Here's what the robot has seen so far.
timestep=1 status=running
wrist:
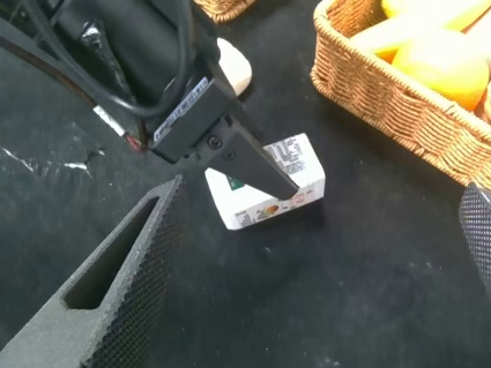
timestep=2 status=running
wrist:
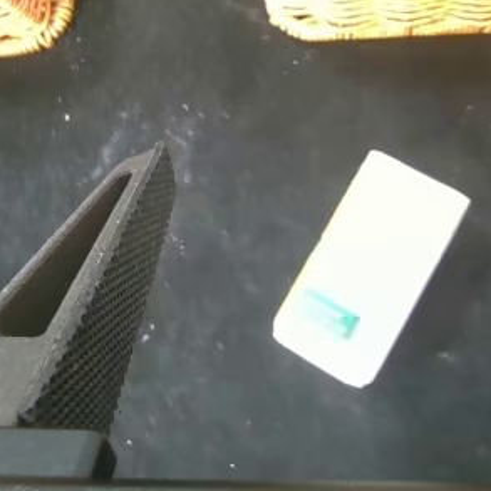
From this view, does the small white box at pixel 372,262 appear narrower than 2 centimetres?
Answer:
No
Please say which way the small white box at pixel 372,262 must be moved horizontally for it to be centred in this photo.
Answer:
Left
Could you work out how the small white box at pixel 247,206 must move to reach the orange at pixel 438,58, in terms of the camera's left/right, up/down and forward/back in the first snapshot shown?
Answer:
13.9 centimetres to the right, 11.0 centimetres up, 0.8 centimetres forward
